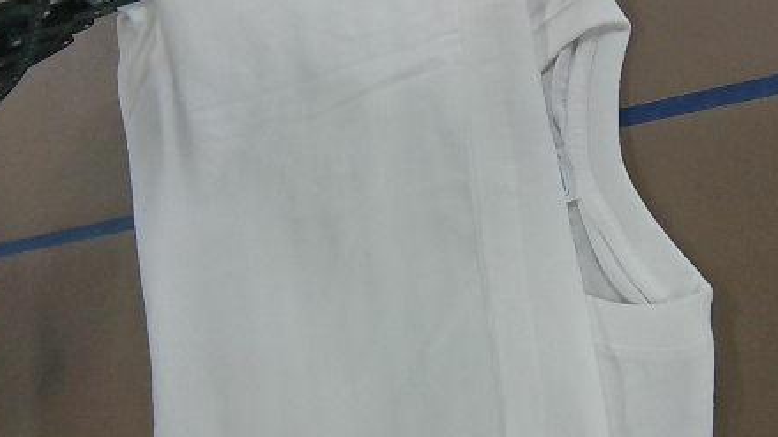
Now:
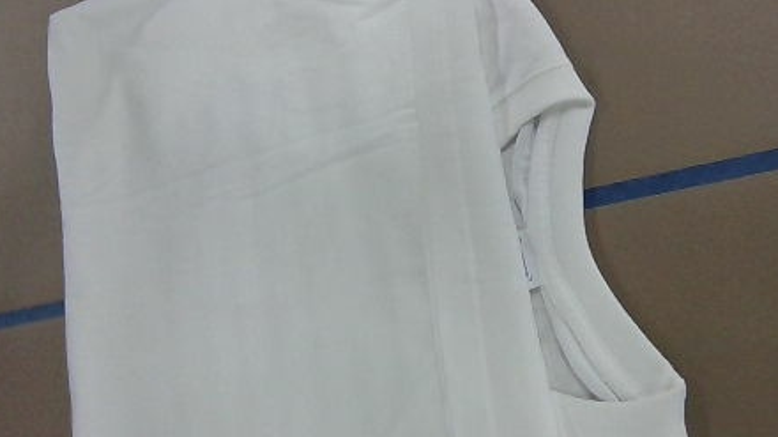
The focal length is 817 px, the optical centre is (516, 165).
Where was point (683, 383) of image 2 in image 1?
[710, 287]
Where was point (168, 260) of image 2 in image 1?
[230, 177]
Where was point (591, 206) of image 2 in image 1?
[626, 124]
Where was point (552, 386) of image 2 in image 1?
[587, 291]
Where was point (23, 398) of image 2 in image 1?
[100, 304]
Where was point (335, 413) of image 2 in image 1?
[385, 315]
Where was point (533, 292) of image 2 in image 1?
[570, 206]
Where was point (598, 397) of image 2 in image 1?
[629, 300]
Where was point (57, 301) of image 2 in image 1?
[123, 217]
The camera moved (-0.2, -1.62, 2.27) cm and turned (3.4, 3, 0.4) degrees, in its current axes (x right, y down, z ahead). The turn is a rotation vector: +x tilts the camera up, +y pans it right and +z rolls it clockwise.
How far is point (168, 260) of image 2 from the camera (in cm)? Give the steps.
Same point in image 1: (230, 177)
Lens distortion: small
Without the rotation = (230, 177) rotated by (-3.4, -3, -0.4) degrees = (180, 229)
Disparity in y = 229 - 260 = -31 px
Pixels from centre = 229 - 165 = 64 px
Depth = (focal length · move down - pixels from centre · move ahead) / disparity = (817 · (-1.62) - 64 · 2.27) / (-31) = (-1323.54 - 145.28) / (-31) = -1468.82 / (-31) = 47.4 cm
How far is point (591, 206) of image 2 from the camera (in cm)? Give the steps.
Same point in image 1: (626, 124)
Lens distortion: small
Without the rotation = (626, 124) rotated by (-3.4, -3, -0.4) degrees = (582, 172)
Disparity in y = 172 - 206 = -34 px
Pixels from centre = 172 - 165 = 7 px
Depth = (focal length · move down - pixels from centre · move ahead) / disparity = (817 · (-1.62) - 7 · 2.27) / (-34) = (-1323.54 - 15.89) / (-34) = -1339.43 / (-34) = 39.4 cm
